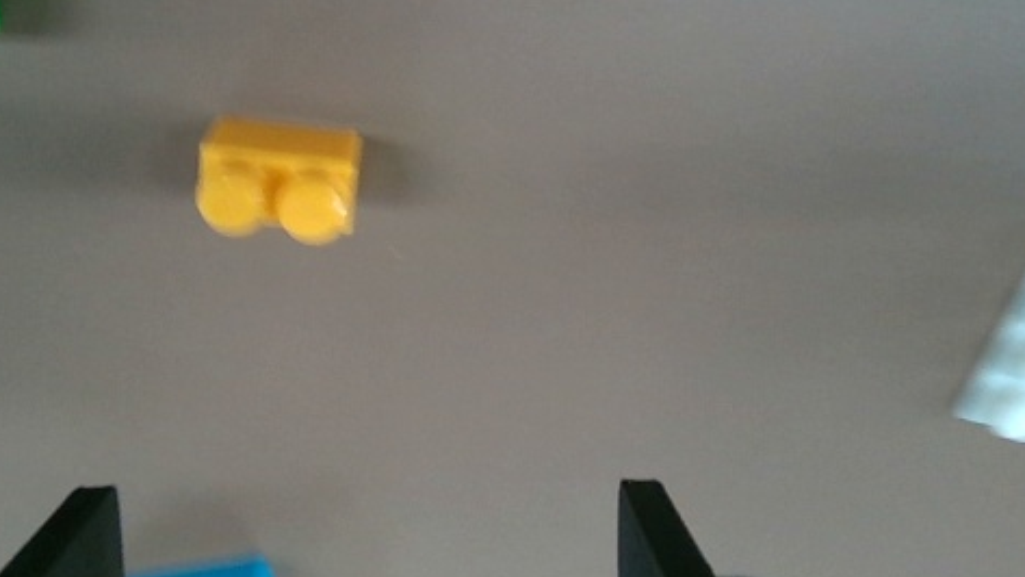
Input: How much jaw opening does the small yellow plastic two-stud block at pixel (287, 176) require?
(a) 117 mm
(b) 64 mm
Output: b
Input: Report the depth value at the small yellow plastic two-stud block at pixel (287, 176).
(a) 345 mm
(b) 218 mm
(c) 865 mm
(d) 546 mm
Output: a
